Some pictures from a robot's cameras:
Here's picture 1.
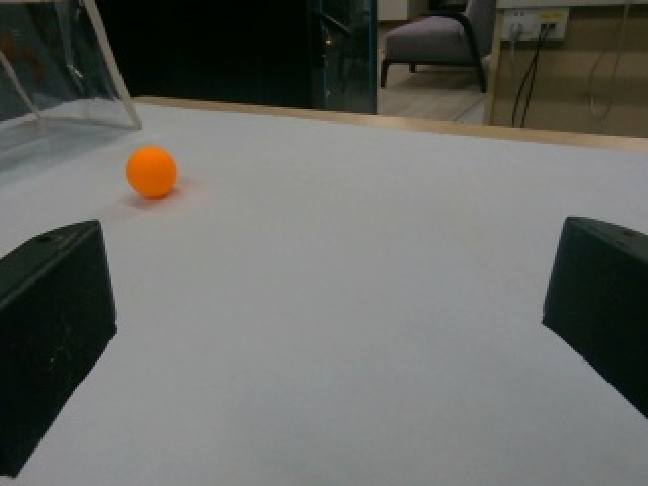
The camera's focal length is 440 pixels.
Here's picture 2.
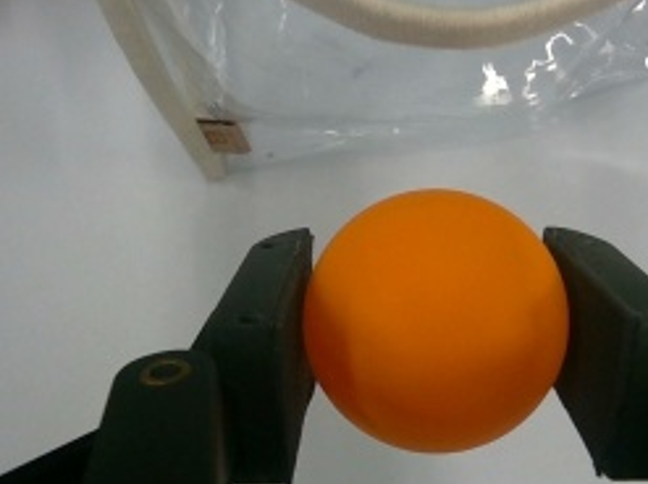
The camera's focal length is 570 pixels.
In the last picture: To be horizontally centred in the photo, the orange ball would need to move left.
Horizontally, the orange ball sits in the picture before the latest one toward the left.
